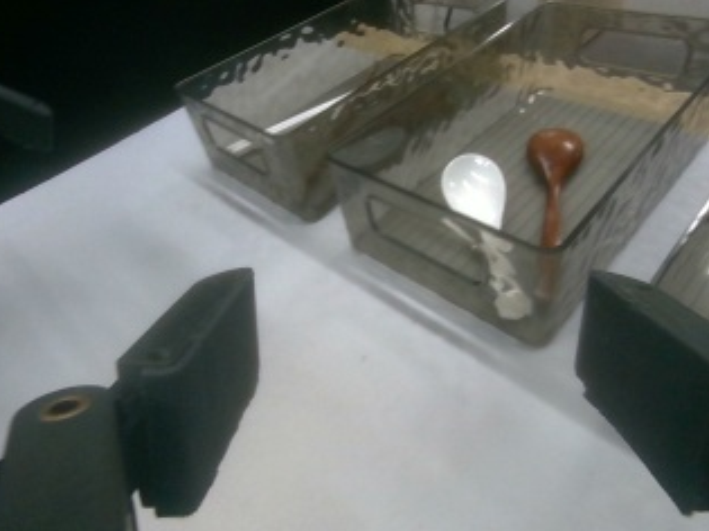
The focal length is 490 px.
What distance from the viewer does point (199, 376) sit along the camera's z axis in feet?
0.23

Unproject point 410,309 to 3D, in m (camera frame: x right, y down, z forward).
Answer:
(0.035, 0.027, 0.298)

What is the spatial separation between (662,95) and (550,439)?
0.30m

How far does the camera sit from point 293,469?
24.3cm

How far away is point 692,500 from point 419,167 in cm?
31.6

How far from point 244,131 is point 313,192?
0.06m

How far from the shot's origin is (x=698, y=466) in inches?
2.61

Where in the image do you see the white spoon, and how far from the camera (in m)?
[473,185], 0.336 m

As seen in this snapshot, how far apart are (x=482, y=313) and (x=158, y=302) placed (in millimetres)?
219

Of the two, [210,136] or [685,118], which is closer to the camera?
[685,118]

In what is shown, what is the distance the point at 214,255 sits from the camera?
368 millimetres

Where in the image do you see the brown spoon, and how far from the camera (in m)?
(552, 154), 0.349 m

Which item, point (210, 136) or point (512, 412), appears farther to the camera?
point (210, 136)

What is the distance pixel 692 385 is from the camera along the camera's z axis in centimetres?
6.7

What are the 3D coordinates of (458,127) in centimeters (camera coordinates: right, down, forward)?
(8.1, -10.8, 37.8)

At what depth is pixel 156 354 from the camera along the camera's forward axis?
6.7cm

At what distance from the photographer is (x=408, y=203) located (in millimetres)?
256

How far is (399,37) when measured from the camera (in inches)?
21.25

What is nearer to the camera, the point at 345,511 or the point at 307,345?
the point at 345,511
